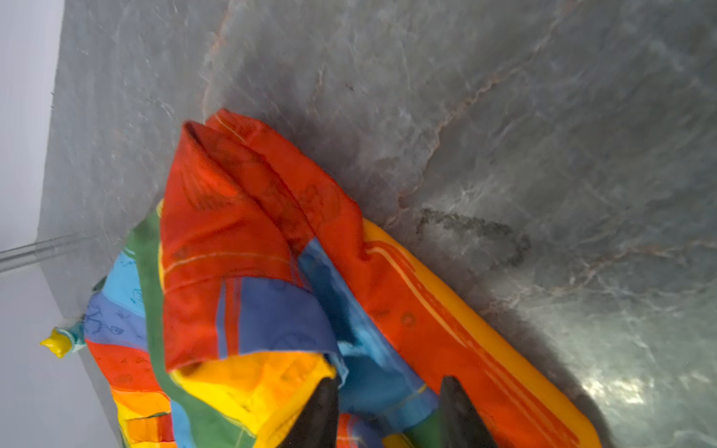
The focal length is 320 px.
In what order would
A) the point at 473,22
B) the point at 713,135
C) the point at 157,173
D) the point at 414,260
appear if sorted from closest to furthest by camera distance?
the point at 713,135 → the point at 473,22 → the point at 414,260 → the point at 157,173

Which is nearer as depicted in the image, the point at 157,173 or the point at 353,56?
the point at 353,56

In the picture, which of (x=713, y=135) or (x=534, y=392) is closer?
(x=713, y=135)

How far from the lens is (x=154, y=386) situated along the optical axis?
1.084 feet

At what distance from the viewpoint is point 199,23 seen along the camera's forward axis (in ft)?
0.576

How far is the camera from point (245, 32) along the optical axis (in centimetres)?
15.5

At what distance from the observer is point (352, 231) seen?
0.121 metres

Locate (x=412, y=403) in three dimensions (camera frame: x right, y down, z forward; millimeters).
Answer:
(19, 56, 110)

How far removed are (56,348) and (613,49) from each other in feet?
2.229

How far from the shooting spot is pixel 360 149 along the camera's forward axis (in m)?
0.132

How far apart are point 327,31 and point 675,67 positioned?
0.111 meters

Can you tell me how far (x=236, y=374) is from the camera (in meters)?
0.118

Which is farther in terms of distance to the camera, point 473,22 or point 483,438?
point 473,22

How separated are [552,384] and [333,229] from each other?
0.296 feet

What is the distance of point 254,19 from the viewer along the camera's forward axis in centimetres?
15.0

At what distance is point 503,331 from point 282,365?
0.078 m

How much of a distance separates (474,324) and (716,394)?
0.210 ft

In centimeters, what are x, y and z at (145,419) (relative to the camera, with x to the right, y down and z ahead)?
(-22.3, 19.3, 37.2)

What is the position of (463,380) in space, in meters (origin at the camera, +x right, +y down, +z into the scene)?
(0.034, 0.047, 0.103)

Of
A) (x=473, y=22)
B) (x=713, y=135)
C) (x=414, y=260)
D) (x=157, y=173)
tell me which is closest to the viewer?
(x=713, y=135)

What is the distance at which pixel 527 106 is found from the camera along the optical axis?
90mm

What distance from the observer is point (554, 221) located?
0.306 ft

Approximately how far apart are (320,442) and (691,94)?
11.4 cm
